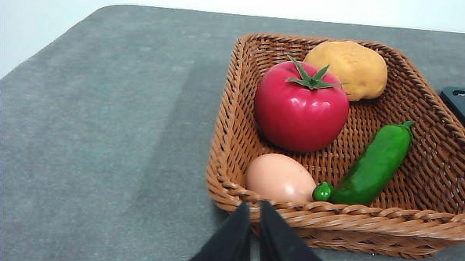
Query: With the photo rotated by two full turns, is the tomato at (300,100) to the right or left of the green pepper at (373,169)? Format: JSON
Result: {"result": "left"}
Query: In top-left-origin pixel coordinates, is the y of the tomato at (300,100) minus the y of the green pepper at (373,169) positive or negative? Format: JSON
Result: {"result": "negative"}
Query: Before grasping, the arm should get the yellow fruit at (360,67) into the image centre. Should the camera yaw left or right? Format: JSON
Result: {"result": "right"}
